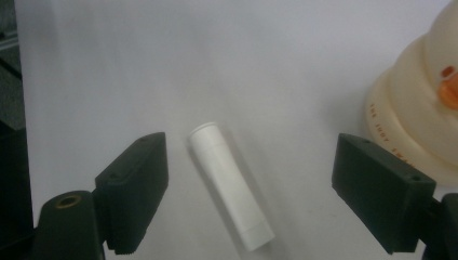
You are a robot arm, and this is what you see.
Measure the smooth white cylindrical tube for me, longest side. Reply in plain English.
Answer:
The maximum extent of the smooth white cylindrical tube is roughly 9 cm.
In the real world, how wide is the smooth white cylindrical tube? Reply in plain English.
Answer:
The width across the smooth white cylindrical tube works out to 2 cm.
